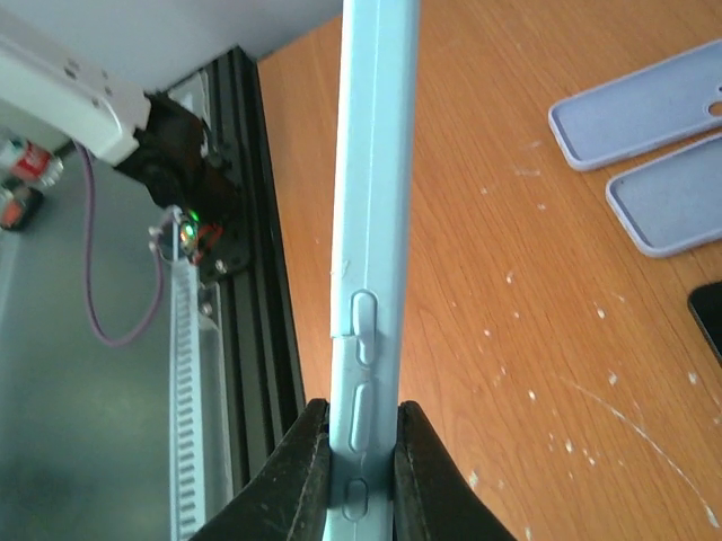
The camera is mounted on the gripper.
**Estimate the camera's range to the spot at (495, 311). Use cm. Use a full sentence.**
The spot at (495, 311) is at a depth of 36.1cm.

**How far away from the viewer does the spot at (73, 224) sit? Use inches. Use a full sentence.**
In camera coordinates, the spot at (73, 224) has a depth of 26.8in.

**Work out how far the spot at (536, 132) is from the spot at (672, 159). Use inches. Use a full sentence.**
Measured point to point, the spot at (536, 132) and the spot at (672, 159) are 4.4in apart.

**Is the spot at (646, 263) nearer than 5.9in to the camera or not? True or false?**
false

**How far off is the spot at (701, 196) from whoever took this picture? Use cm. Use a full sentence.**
Seen from the camera, the spot at (701, 196) lies at a depth of 32.6cm.

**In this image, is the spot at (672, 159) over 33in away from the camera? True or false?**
false

